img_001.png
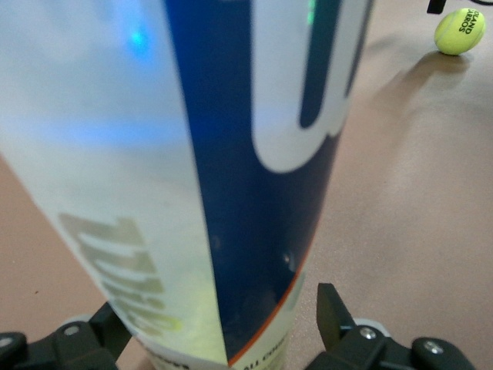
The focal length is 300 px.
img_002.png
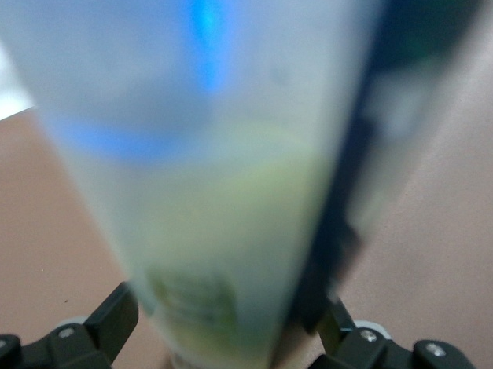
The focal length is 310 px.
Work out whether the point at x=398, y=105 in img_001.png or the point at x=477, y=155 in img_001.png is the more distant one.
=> point at x=398, y=105 in img_001.png
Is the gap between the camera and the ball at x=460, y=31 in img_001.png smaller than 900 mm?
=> Yes
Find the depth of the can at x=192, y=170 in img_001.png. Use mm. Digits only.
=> 65
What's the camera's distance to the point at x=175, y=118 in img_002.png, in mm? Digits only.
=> 292
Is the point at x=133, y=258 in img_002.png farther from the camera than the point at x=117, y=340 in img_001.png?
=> Yes
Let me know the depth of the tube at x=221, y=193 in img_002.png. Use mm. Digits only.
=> 261
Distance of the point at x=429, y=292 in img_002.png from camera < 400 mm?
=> Yes
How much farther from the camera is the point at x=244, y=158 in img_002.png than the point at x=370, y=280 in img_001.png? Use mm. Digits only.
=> 62
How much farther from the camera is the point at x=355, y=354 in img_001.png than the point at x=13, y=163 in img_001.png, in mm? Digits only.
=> 27
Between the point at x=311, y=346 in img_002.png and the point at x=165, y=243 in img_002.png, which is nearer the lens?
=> point at x=311, y=346 in img_002.png
